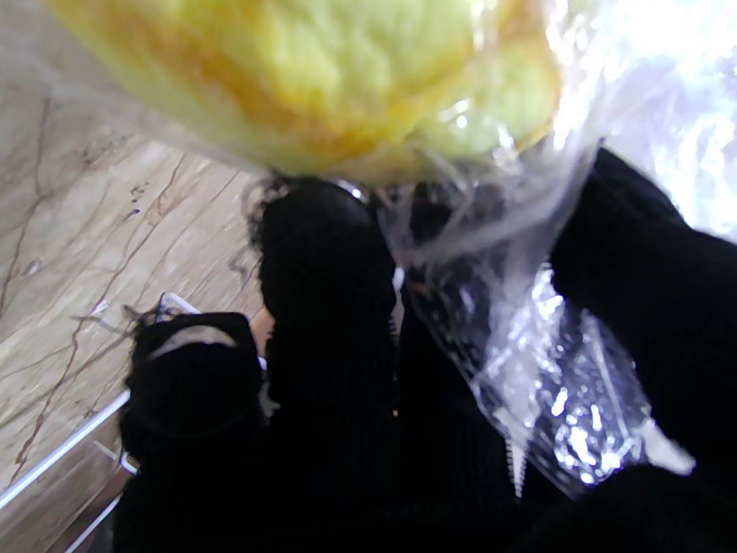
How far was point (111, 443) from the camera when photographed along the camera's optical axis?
36.1 cm

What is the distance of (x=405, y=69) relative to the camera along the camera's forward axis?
7.4cm

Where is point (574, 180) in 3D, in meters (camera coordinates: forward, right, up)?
(0.084, 0.039, 0.018)

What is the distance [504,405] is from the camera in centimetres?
9.3

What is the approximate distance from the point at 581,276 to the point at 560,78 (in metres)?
0.036

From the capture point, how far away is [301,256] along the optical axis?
0.077m

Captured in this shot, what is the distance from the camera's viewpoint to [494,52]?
7.5 centimetres

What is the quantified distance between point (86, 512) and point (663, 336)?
49.0 centimetres

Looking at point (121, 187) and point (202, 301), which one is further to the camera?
point (202, 301)

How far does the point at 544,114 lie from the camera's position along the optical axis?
0.266ft

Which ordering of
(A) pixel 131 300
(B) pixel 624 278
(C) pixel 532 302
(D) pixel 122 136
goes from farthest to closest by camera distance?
(A) pixel 131 300
(D) pixel 122 136
(C) pixel 532 302
(B) pixel 624 278

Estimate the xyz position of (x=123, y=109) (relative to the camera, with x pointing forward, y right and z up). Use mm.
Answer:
(149, -74, 51)

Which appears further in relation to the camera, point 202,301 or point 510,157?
point 202,301

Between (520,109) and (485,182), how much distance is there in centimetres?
1.4

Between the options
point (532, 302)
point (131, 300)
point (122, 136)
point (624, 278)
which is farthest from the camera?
point (131, 300)

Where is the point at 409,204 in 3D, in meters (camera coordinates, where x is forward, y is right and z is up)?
(0.087, 0.008, 0.014)

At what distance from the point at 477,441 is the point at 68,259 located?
0.519 ft

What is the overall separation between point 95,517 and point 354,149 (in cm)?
46.3

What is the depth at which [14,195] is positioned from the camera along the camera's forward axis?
0.136 metres

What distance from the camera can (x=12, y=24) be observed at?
10.5 cm

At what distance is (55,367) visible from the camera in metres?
0.218

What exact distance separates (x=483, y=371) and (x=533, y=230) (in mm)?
30

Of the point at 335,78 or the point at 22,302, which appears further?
the point at 22,302
